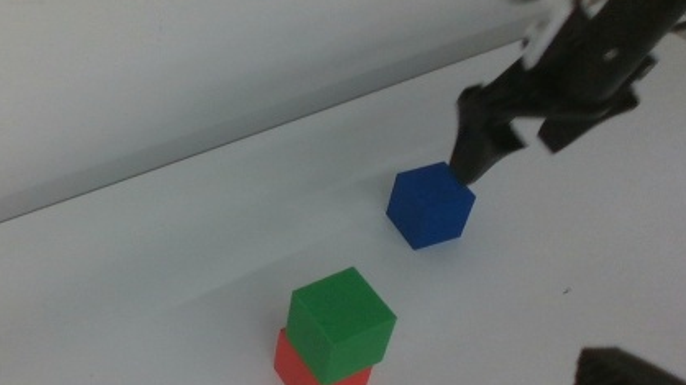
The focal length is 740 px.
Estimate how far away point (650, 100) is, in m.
0.808
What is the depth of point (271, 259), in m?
0.631
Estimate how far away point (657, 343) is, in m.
0.589
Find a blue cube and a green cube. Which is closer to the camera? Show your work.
Blue cube: at (430, 203), depth: about 62.6 cm
Green cube: at (342, 320), depth: about 47.1 cm
Comparison: 47.1 < 62.6
Closer to the camera: green cube
